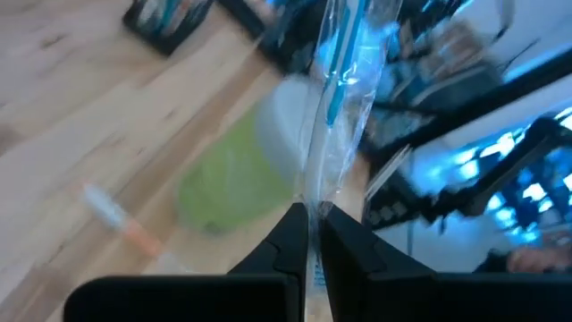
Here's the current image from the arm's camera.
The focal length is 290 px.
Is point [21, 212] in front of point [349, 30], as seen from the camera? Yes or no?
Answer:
no
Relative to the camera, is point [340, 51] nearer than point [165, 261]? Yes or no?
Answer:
yes
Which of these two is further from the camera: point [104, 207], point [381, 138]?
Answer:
The more distant is point [381, 138].
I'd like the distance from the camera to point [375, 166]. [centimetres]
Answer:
75.9 centimeters or so.
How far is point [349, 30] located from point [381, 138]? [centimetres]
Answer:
70.0 centimeters
